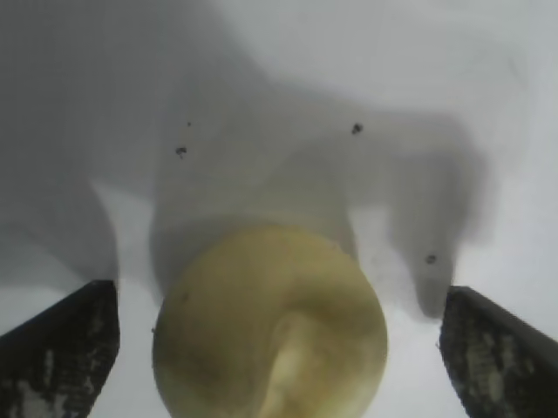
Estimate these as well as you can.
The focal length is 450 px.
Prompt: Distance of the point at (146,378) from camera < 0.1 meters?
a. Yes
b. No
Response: b

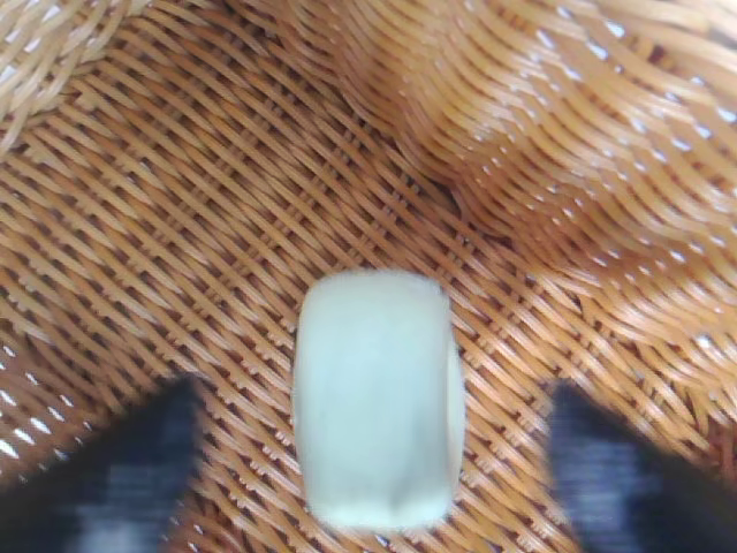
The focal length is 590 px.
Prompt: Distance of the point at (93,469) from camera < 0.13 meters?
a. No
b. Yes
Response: b

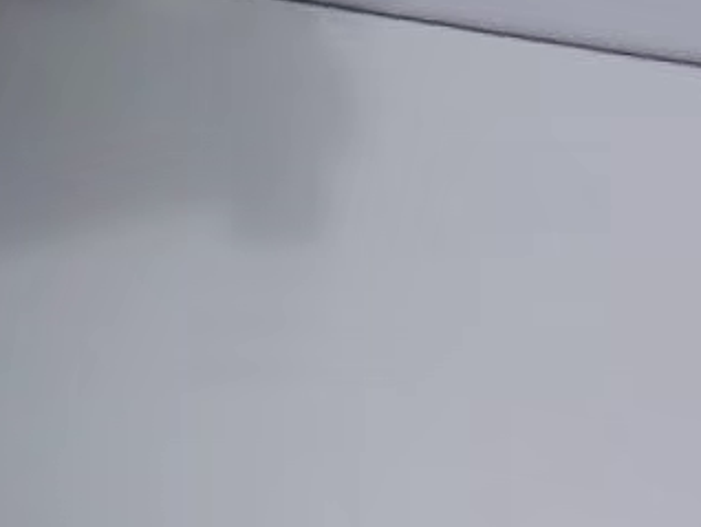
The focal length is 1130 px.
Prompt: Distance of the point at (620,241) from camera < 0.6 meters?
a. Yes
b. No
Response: a

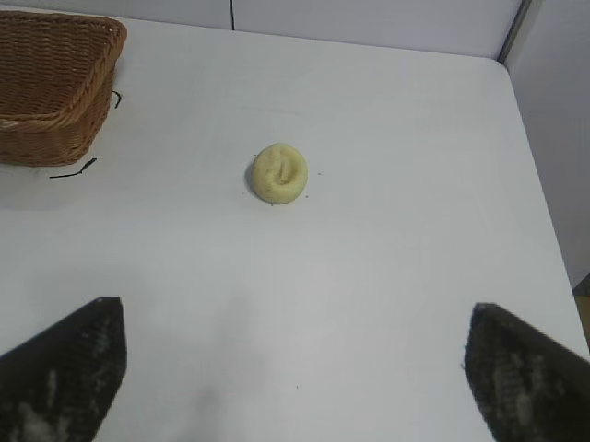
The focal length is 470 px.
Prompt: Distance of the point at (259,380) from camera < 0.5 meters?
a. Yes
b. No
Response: a

